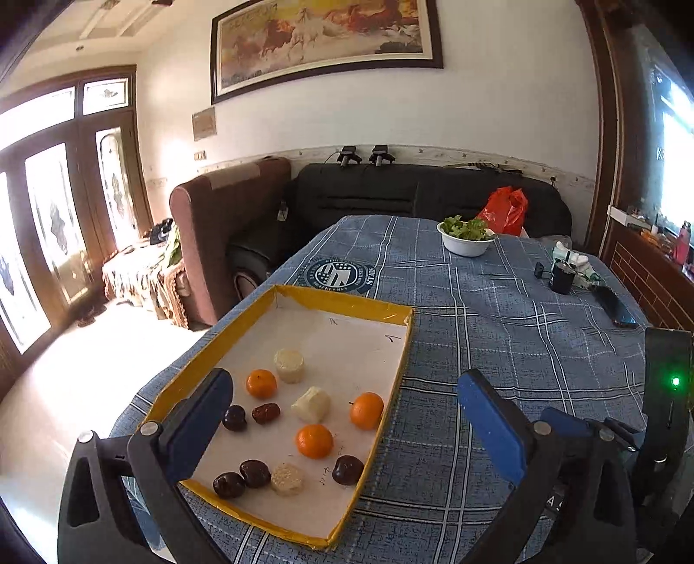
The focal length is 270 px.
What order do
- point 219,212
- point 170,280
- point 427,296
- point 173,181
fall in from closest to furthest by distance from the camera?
point 427,296, point 219,212, point 170,280, point 173,181

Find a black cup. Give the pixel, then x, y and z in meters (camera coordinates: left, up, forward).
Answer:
(563, 277), at (-0.458, 0.031, 0.424)

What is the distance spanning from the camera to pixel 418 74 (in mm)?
1279

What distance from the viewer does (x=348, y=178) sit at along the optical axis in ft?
5.19

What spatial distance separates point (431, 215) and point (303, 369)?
1.41m

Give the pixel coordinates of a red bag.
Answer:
(506,211)

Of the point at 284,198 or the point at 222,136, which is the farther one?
the point at 222,136

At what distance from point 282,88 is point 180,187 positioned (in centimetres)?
119.0

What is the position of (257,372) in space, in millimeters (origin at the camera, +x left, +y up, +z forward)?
(101, -92, 284)

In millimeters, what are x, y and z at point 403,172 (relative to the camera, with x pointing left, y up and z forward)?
(-358, 740, 1516)

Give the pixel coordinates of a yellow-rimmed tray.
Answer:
[393, 382]

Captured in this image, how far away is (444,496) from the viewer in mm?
179

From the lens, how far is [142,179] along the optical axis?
2314mm

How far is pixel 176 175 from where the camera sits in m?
2.25

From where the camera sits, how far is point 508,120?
49.05 inches

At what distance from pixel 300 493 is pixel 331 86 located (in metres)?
2.09

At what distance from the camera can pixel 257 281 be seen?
1.45 meters

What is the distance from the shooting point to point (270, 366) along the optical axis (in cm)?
32.7

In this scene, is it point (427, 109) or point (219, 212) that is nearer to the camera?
point (219, 212)

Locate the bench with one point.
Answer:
(498,329)

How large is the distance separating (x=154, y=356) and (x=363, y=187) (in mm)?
1716
